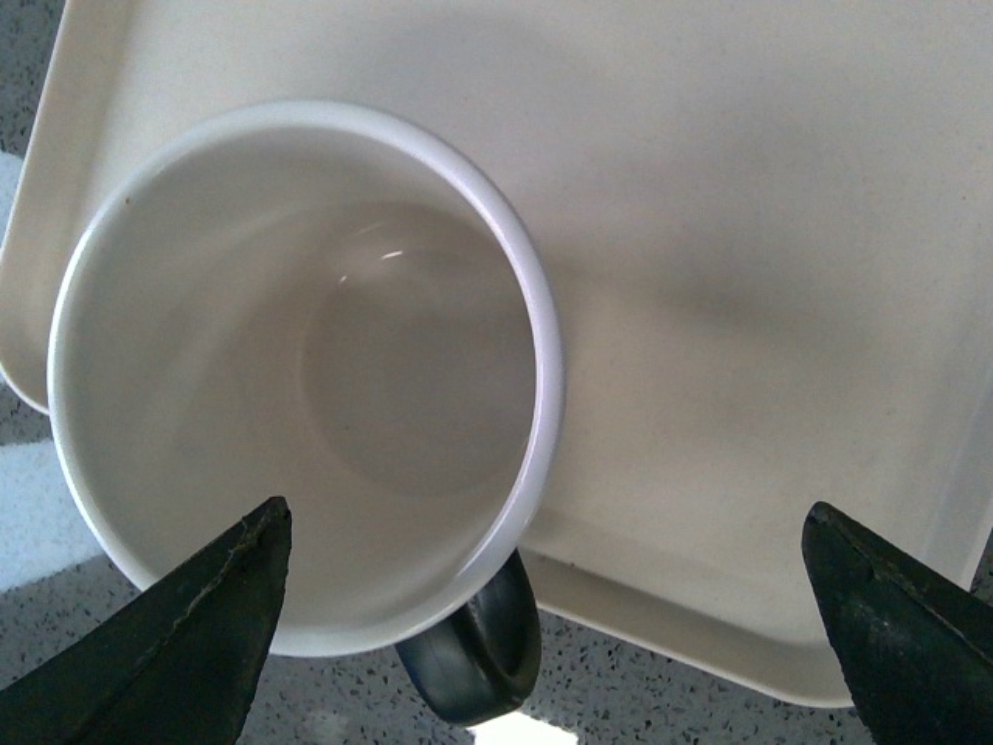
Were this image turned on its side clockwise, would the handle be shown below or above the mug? below
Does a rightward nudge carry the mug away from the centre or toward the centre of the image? toward the centre
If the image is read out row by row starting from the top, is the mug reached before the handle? yes
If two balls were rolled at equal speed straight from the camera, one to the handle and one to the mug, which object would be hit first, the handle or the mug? the handle
